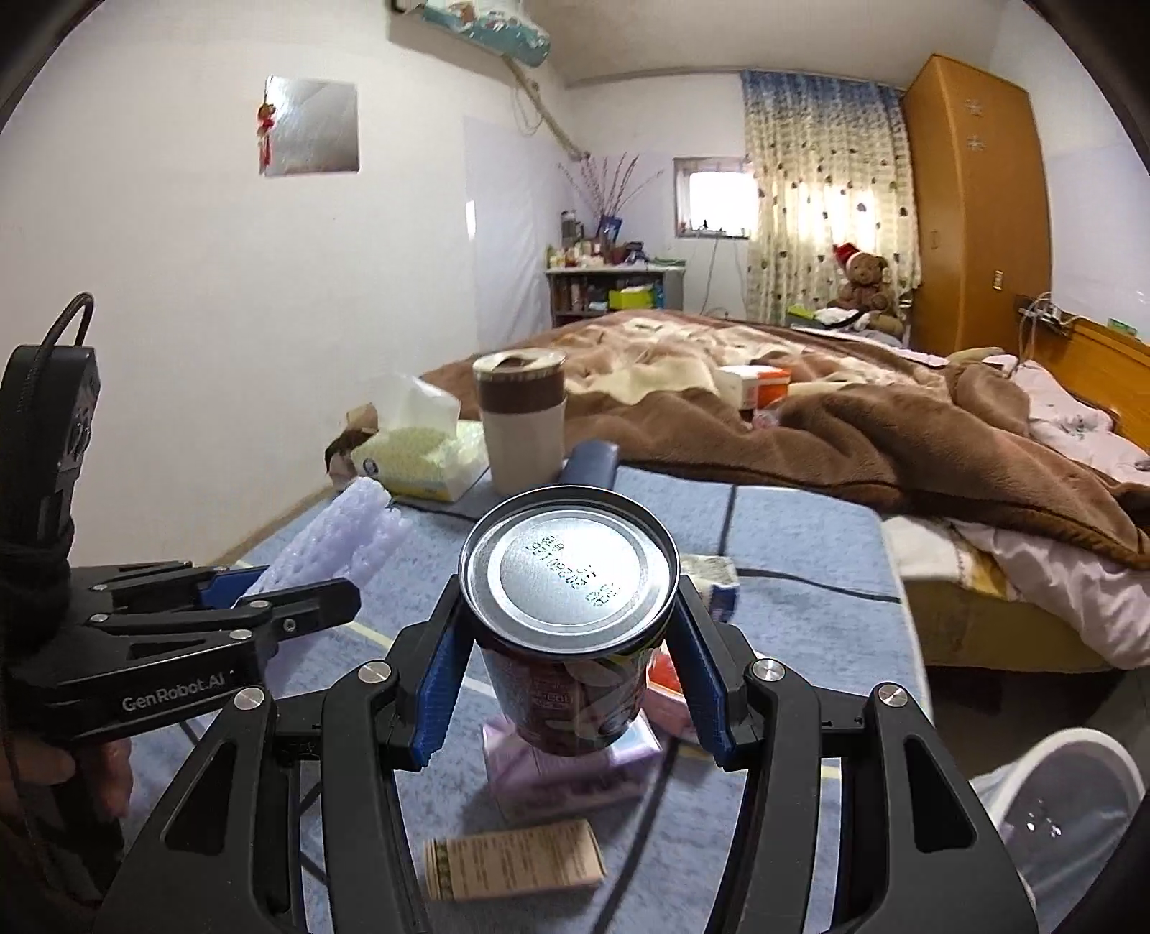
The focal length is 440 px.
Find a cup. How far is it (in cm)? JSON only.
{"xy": [521, 390], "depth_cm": 38.4}
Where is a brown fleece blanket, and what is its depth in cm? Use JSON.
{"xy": [912, 439], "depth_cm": 50.6}
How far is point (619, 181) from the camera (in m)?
2.310
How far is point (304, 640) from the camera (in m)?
0.147
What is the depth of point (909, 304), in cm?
178.3
